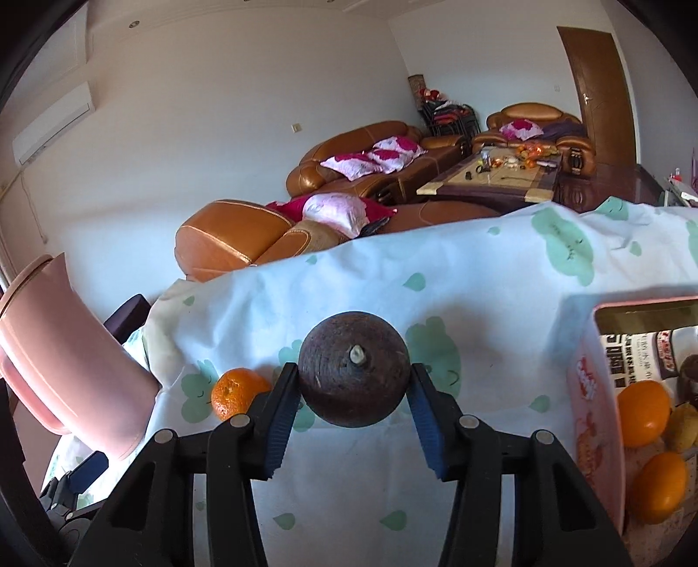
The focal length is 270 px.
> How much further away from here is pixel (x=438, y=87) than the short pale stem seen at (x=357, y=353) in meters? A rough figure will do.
3.0
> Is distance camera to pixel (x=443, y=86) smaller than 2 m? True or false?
False.
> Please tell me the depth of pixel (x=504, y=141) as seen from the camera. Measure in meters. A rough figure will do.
2.4
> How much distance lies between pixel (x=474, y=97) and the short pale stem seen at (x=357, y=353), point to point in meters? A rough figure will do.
4.5
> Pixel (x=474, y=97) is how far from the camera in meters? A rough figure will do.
2.8
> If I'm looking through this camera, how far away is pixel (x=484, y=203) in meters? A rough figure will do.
1.2
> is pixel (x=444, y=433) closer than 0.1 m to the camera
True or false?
True.
